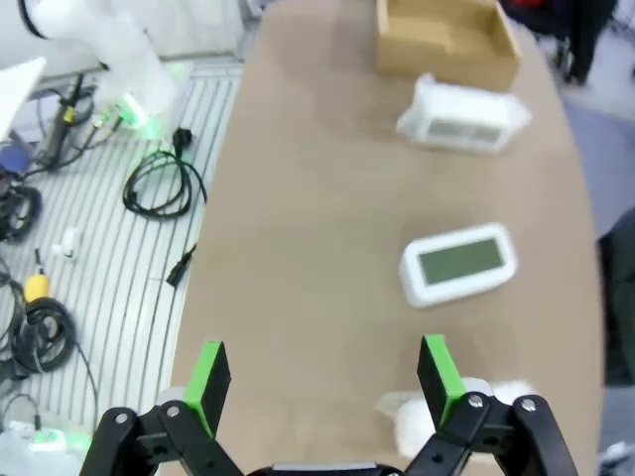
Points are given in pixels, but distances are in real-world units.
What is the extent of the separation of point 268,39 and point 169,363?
60.9 centimetres

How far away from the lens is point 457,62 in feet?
1.654

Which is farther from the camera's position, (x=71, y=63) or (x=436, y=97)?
(x=71, y=63)

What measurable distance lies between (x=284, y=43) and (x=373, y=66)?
0.578 feet

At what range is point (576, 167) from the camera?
0.497 m

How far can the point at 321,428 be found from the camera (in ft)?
1.251

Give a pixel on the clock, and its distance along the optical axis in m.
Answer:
[458,262], 0.400 m

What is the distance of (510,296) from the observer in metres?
0.430

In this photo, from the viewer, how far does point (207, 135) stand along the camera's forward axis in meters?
0.691

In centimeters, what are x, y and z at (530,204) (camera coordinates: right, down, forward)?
(31.8, -6.0, 47.5)

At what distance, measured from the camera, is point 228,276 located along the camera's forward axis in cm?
45.0

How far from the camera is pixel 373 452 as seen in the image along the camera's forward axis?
0.369m

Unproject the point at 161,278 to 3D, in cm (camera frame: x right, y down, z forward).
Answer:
(-27.4, 5.8, 58.7)

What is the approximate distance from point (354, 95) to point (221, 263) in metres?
0.335

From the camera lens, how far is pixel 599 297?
42.2cm

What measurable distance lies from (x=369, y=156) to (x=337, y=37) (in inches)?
11.18

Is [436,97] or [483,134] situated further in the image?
[483,134]

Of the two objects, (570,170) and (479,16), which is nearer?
(570,170)
